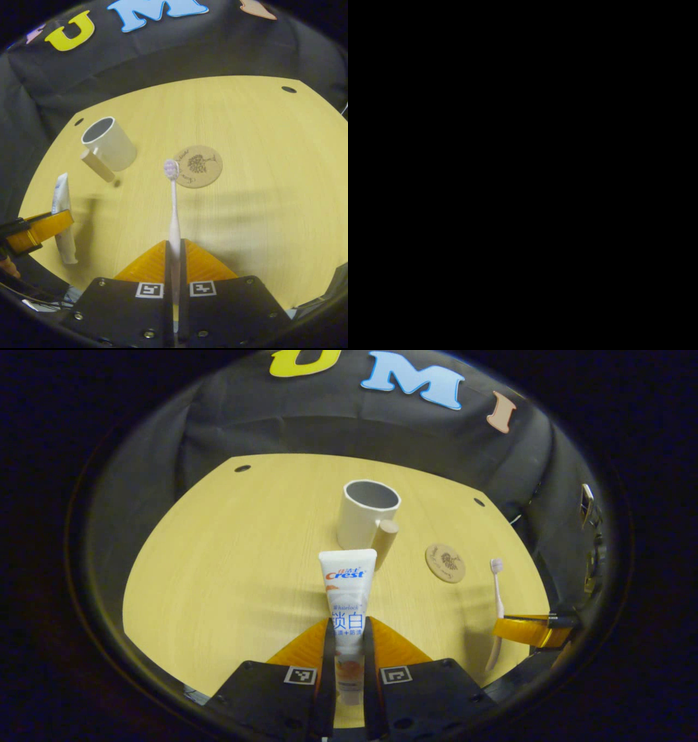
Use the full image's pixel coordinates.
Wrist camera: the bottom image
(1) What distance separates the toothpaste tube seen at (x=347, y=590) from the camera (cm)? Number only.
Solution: 11.9
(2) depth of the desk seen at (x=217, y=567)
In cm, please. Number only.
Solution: 22.9
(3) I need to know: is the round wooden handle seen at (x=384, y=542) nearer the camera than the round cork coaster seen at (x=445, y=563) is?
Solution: Yes.
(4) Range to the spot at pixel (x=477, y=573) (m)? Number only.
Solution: 0.305
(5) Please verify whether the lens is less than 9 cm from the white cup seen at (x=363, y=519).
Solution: No.
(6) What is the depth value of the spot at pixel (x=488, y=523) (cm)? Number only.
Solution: 46.0
